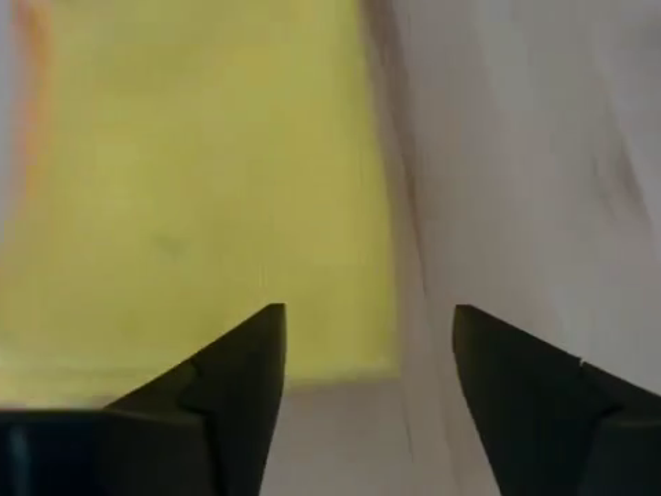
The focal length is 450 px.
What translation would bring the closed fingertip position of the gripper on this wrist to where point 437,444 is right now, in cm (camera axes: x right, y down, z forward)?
(2.7, 5.2, 5.3)

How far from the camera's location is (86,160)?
7.86 inches

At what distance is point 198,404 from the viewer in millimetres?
60

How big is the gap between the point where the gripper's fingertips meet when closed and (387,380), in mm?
71

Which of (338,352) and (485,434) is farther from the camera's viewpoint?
(338,352)

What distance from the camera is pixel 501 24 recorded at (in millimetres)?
212

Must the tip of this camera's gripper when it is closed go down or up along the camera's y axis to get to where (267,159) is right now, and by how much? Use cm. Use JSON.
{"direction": "up", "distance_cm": 5.8}

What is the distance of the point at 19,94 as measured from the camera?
9.89 inches

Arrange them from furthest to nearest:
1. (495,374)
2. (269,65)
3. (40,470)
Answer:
(269,65), (495,374), (40,470)

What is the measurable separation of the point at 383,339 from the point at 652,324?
0.327 feet

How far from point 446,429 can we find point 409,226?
0.081 meters

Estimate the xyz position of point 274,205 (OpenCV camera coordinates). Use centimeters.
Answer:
(-2.3, -1.7, 18.4)

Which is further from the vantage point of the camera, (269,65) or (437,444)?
(269,65)

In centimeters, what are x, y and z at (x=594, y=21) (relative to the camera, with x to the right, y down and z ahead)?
(12.3, -10.6, 20.4)

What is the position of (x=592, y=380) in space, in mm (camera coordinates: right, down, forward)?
(40, 20, 67)

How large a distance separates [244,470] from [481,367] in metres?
0.050

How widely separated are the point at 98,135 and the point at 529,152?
0.191 meters

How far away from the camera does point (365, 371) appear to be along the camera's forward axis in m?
0.170

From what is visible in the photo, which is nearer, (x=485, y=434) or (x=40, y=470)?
(x=40, y=470)

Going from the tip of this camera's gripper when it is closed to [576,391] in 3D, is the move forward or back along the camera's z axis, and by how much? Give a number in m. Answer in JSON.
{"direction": "back", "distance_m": 0.045}

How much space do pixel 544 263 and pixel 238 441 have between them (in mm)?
147

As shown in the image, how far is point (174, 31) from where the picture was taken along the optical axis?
8.47 inches

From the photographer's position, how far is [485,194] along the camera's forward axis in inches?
7.40

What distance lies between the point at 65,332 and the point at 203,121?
0.104 meters

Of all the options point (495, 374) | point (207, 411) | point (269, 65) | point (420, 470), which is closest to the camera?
point (207, 411)

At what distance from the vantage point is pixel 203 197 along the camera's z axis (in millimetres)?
188

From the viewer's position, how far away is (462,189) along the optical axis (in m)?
0.190
